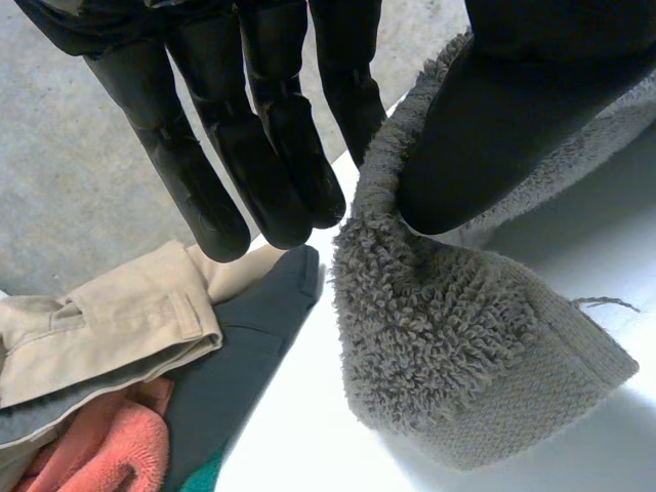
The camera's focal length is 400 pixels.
(1) Does the surface at [87, 215] appear closer to the camera than the surface at [69, 464] in this picture? (Y/N)
Solution: N
(2) Guess how far the surface at [316, 419] is from the lens. Report lengths in centimetres. A rough figure will do. Digits only.
Solution: 25
(3) Which is further into the scene, the surface at [16, 135] or the surface at [273, 365]?
Solution: surface at [16, 135]
